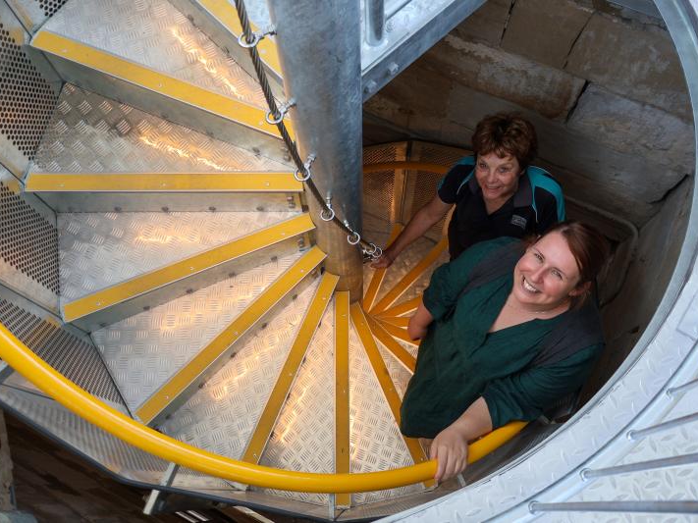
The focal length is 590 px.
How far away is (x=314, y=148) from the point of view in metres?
2.28

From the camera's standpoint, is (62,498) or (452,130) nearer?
(62,498)

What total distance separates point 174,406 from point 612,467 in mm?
2243

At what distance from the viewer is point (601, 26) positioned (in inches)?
121

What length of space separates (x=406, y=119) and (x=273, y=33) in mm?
2977

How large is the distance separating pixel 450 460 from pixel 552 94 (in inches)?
92.9

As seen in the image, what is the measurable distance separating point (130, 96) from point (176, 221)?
710mm

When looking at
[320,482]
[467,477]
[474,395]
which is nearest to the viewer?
[320,482]

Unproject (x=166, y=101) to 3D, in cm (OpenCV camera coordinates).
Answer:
(-93, -82, 299)

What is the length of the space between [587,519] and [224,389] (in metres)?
2.23

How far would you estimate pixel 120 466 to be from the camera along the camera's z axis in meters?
2.49

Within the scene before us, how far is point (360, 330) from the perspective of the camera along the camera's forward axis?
4.20 meters

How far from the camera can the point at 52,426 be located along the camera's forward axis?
2337 mm

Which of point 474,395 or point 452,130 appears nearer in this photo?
point 474,395

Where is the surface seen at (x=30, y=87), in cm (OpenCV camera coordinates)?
(-166, -91, 304)

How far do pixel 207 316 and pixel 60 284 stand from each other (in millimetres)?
804

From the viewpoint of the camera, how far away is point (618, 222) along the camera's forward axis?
4451 millimetres

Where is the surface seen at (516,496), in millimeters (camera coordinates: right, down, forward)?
(495, 695, 1759)

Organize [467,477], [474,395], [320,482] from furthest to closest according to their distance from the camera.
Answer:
[467,477] > [474,395] > [320,482]

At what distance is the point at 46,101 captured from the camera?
10.3 ft

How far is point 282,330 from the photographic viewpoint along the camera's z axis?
11.9 ft

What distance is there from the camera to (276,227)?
10.7ft
